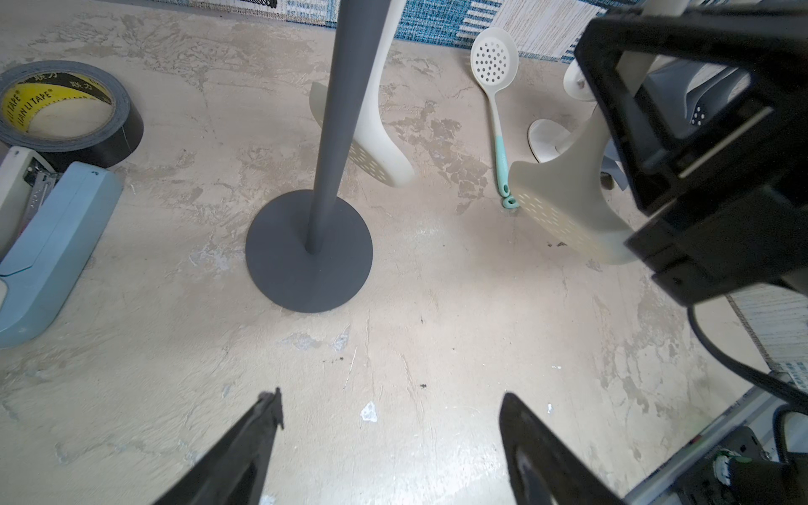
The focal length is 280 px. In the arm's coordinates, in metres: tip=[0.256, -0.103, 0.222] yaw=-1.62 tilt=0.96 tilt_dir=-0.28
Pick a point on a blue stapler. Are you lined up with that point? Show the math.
Blue stapler: pixel (63, 237)
Going straight down, the gripper lands at: (324, 396)
Offset right in the picture ≈ -0.219 m
Offset up in the picture ≈ 0.107 m
Picture right, in the arm's axes = (cos(yaw), sin(yaw)) = (cos(-1.62), sin(-1.62)) = (-0.049, -0.999)
Picture up, in the arm's axes = (-sin(yaw), cos(yaw)) = (0.999, -0.049)
Move = offset right · picture right + offset up · picture up = -0.219 · (-0.049, -0.999) + 0.107 · (0.999, -0.049) = (0.118, 0.214) m
New position = tip + move = (0.256, -0.103) + (0.118, 0.214) = (0.374, 0.111) m
Length of the move = √(0.118² + 0.214²) = 0.244 m
Lined up (within 0.02 m)? 0.244 ≥ 0.02, so no
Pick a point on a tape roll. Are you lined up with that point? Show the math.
Tape roll: pixel (119, 132)
Going straight down, the gripper lands at: (324, 396)
Offset right in the picture ≈ -0.220 m
Offset up in the picture ≈ 0.215 m
Picture right, in the arm's axes = (cos(yaw), sin(yaw)) = (cos(-1.62), sin(-1.62)) = (-0.049, -0.999)
Picture up, in the arm's axes = (-sin(yaw), cos(yaw)) = (0.999, -0.049)
Move = offset right · picture right + offset up · picture up = -0.220 · (-0.049, -0.999) + 0.215 · (0.999, -0.049) = (0.226, 0.209) m
New position = tip + move = (0.256, -0.103) + (0.226, 0.209) = (0.482, 0.106) m
Length of the move = √(0.226² + 0.209²) = 0.308 m
Lined up (within 0.02 m)? 0.308 ≥ 0.02, so no
